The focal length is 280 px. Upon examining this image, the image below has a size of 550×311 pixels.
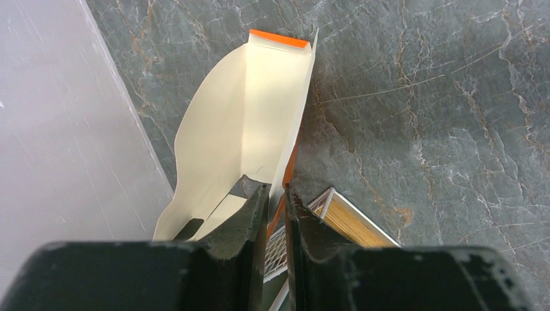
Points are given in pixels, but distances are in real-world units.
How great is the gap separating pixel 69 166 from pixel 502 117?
0.347 meters

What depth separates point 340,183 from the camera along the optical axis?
242 millimetres

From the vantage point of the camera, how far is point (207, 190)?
216 mm

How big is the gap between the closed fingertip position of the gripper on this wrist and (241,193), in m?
0.151

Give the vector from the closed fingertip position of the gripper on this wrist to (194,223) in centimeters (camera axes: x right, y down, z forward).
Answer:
(-6.0, 3.0, 5.3)

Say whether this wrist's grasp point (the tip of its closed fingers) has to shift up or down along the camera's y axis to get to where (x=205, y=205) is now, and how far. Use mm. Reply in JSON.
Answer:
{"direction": "down", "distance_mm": 19}

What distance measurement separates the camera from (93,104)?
27.9 centimetres

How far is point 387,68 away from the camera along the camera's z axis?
7.24 inches

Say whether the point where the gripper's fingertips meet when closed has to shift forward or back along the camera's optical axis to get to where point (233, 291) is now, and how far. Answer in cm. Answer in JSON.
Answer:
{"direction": "back", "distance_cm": 9.7}

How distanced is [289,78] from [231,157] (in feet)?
0.275

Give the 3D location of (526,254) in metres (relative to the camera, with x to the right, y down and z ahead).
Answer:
(0.182, 0.073, 0.204)

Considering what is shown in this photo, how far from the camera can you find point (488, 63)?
160 mm

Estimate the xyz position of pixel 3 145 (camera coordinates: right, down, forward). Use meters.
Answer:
(-0.219, -0.008, 0.221)

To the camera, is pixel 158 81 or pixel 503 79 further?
pixel 158 81

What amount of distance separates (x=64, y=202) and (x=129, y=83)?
0.131 m

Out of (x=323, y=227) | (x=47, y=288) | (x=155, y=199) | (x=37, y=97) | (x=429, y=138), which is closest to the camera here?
(x=47, y=288)

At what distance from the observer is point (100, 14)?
0.872 feet

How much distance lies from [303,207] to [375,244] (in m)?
0.161

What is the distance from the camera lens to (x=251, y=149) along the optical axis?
25.5 centimetres

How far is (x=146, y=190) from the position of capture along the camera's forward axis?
330mm

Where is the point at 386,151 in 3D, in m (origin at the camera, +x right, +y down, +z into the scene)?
(0.081, -0.003, 0.211)

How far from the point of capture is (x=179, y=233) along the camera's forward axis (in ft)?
0.630

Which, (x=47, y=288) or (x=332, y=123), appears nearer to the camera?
(x=47, y=288)

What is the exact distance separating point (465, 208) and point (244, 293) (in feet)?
0.684

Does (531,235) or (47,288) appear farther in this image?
(531,235)

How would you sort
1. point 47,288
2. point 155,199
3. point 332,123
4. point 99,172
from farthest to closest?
point 155,199, point 99,172, point 332,123, point 47,288

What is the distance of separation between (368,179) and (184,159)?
0.144 m
